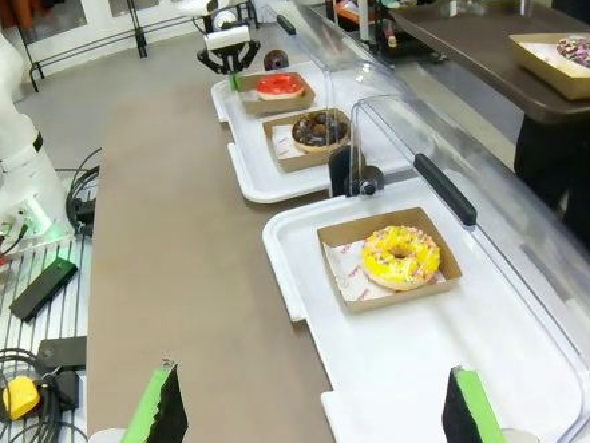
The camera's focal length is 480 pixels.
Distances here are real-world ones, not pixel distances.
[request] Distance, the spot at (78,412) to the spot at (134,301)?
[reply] Approx. 0.22 metres
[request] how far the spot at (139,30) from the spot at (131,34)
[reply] Approx. 0.20 metres
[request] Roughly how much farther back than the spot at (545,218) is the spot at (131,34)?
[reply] Approx. 3.44 metres
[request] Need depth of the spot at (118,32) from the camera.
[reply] Approx. 3.79 metres
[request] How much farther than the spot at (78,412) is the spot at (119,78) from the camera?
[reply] Approx. 2.74 metres
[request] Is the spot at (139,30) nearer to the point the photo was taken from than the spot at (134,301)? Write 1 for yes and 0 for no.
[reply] 0
